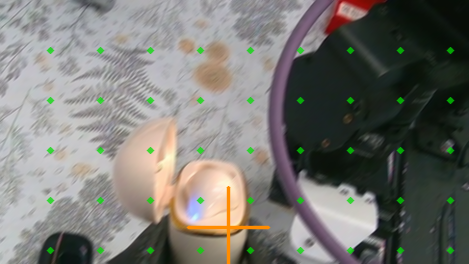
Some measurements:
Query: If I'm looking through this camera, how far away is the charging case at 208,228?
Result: roughly 11 cm
